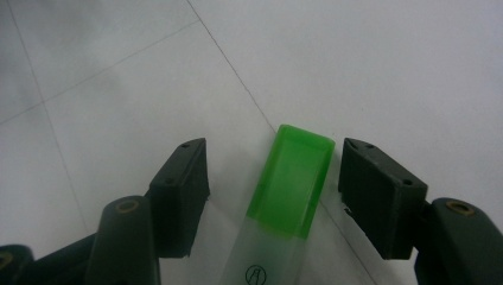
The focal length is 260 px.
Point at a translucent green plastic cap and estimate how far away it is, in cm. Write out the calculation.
Pixel: (284, 204)
Opposite edges: (274, 231), (307, 132)
Apparent size = sqrt((307 - 274)^2 + (231 - 132)^2) = 104 px
Actual size ≈ 3.8 cm
Depth = focal length * actual size / apparent size = 260 * 3.8 / 104 = 9.5 cm
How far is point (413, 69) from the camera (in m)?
0.118
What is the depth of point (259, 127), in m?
0.117
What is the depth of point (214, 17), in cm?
13.7
